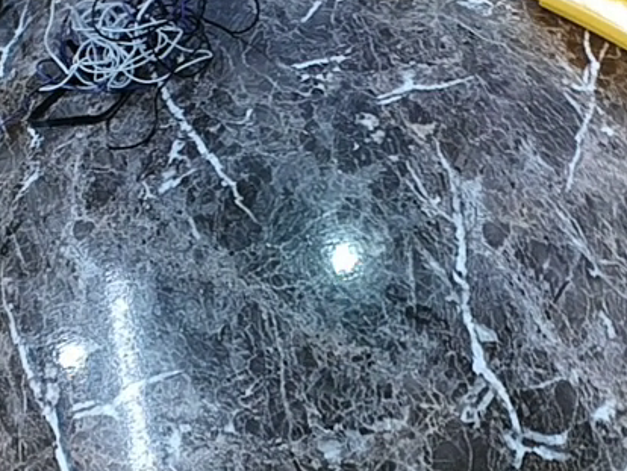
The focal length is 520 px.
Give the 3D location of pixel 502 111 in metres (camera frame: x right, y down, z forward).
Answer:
(0.123, -0.082, 0.319)

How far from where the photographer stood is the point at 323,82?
354 millimetres

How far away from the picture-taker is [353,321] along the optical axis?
0.265 metres

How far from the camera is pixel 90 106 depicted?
0.383 meters

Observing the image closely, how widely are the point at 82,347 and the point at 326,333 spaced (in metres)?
0.144

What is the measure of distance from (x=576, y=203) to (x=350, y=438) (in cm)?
18.4

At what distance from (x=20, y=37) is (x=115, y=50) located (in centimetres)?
16.1

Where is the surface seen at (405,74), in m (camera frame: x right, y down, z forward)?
(0.063, -0.112, 0.347)

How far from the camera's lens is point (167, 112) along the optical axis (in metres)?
0.362

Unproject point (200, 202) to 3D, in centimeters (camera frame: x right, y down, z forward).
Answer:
(-7.0, -2.1, 31.7)

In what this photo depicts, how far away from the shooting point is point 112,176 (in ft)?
1.117

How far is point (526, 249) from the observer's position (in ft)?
0.885

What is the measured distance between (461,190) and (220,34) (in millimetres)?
239

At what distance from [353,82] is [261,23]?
109 mm

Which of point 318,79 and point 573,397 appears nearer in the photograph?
point 573,397

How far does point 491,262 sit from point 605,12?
21.0cm

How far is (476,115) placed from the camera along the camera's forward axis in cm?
32.0

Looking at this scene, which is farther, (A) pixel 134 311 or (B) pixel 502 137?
(B) pixel 502 137

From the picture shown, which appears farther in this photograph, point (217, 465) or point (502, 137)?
point (502, 137)

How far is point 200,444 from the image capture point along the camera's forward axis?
24.4 cm

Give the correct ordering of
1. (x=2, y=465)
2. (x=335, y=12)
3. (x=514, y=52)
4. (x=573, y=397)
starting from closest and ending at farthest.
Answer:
(x=573, y=397)
(x=2, y=465)
(x=514, y=52)
(x=335, y=12)

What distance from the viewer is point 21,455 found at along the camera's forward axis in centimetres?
25.1

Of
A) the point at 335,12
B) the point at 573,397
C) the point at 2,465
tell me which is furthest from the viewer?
the point at 335,12
